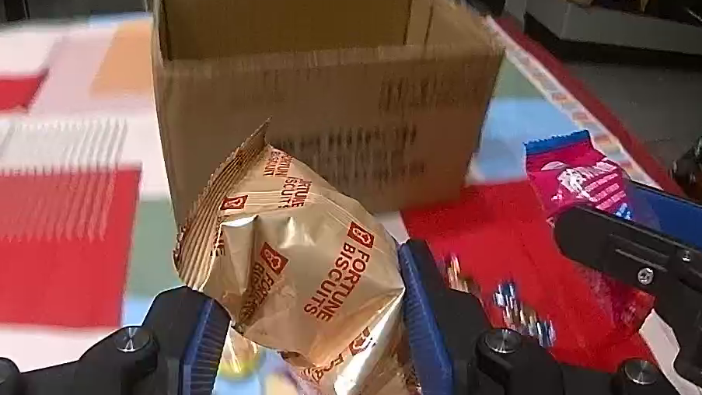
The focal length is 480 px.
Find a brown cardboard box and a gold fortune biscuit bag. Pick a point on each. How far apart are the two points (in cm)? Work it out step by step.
Brown cardboard box: at (371, 76), depth ≈ 28.7 cm
Gold fortune biscuit bag: at (302, 269), depth ≈ 10.0 cm
Gap across the image ≈ 7.2 cm
Depth gap = 28.7 - 10.0 = 18.7 cm
Straight-line distance = √(gap across the image² + depth gap²) = √(7.2² + 18.7²) = 20.0 cm
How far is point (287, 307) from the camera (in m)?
0.10
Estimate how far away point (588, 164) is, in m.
0.15
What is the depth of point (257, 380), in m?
0.26
